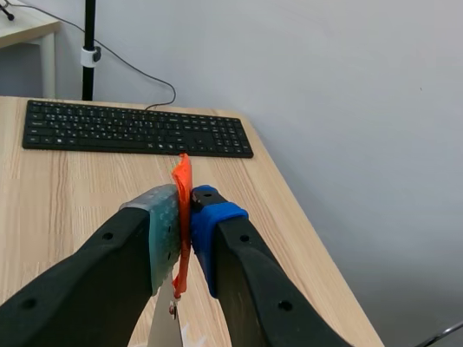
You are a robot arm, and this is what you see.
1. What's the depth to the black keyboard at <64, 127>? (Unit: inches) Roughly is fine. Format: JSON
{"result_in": 23}
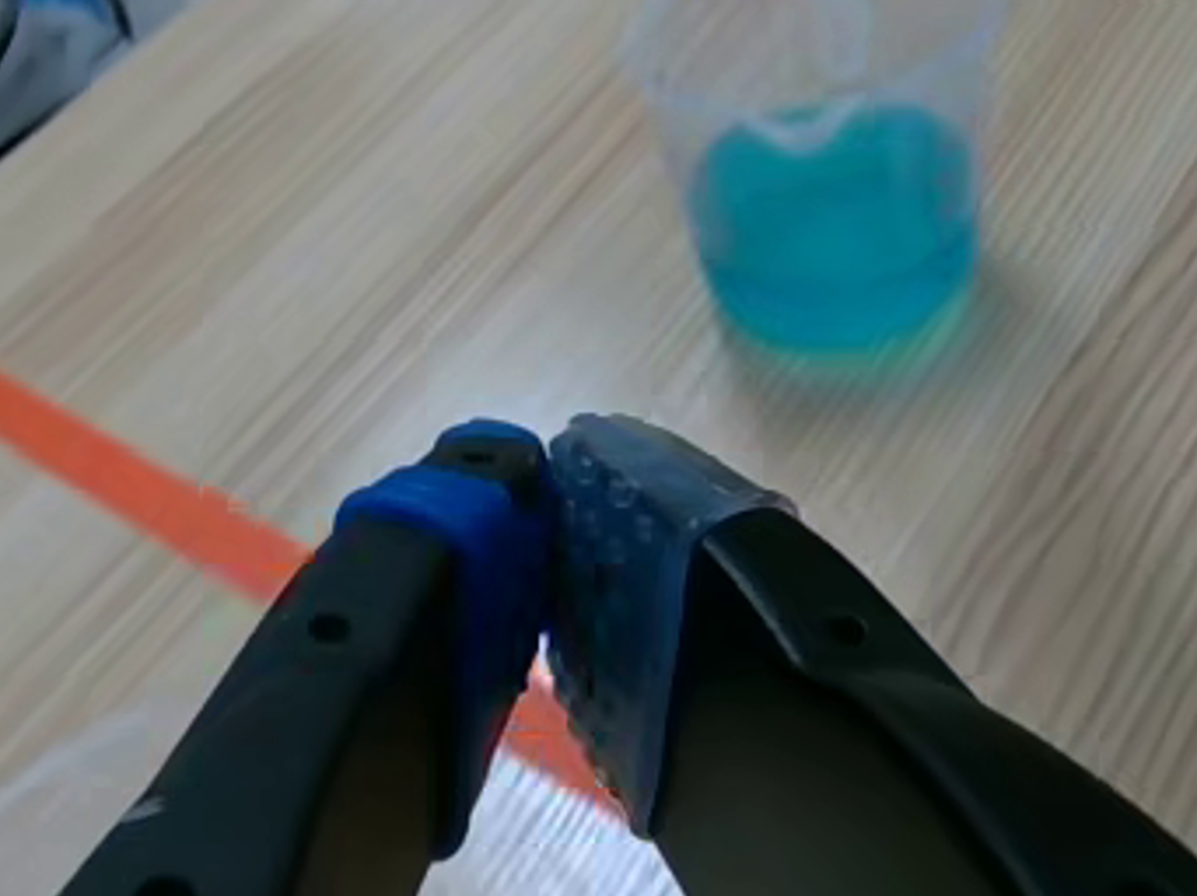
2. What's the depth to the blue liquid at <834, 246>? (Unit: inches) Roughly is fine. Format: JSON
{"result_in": 13}
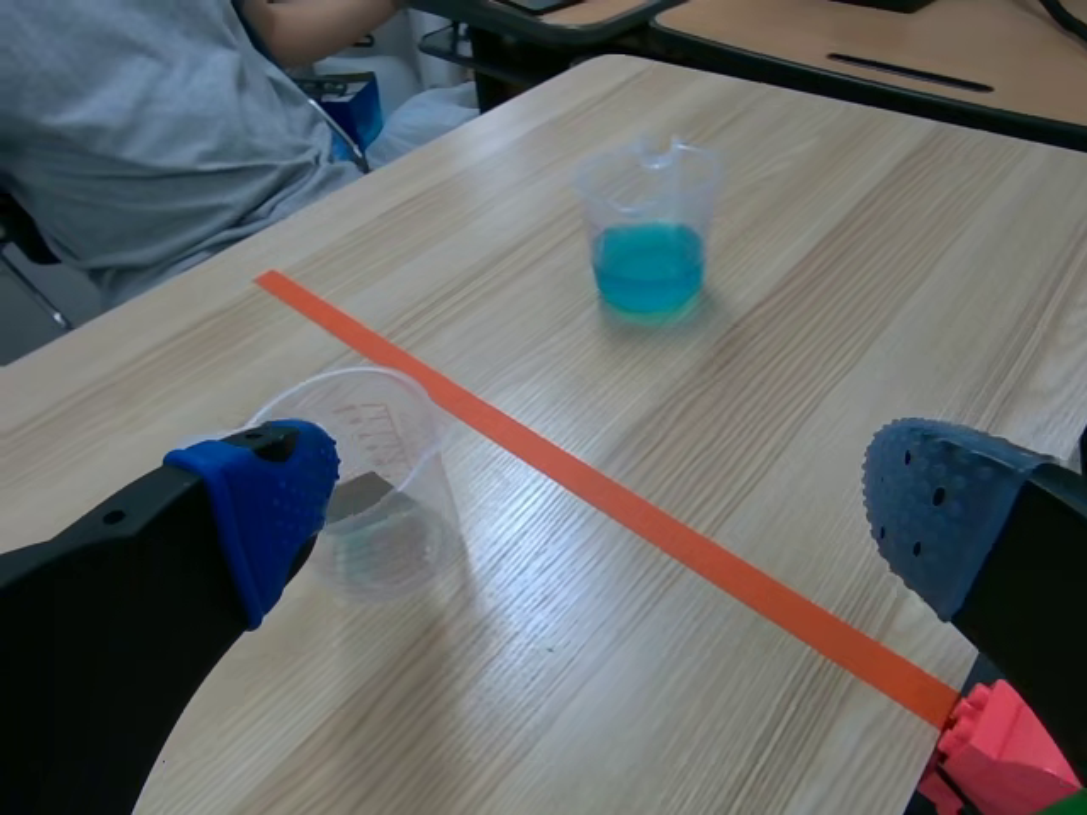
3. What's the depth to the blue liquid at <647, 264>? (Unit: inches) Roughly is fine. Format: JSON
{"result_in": 17}
